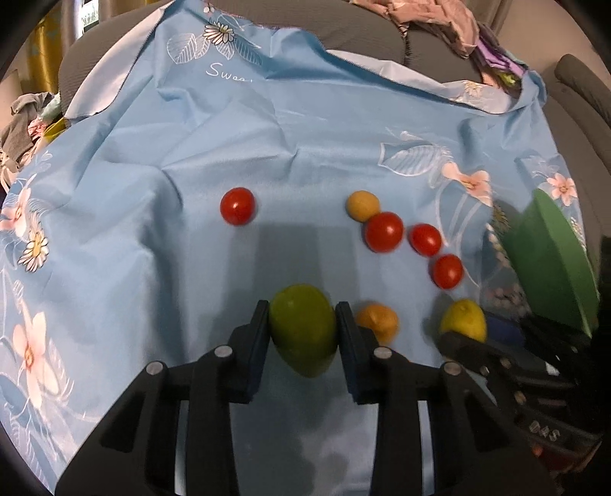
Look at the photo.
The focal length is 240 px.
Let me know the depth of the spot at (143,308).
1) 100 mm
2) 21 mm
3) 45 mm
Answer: 1
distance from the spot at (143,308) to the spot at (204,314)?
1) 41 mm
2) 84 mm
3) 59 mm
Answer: 1
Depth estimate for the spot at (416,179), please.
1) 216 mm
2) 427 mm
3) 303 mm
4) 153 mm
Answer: 1
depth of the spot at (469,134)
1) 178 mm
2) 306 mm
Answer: 2
